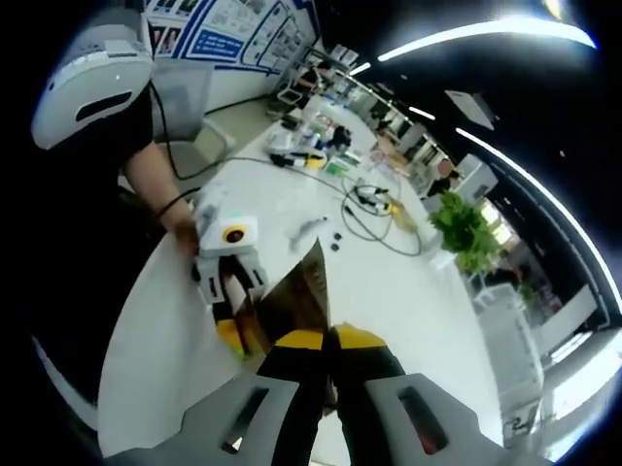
measured depth of the surface at (400,342) = 41.9 cm
the surface at (348,87) distance from viewpoint = 456.4 cm
farther from viewpoint the surface at (315,346) vs the surface at (253,149) = The surface at (253,149)
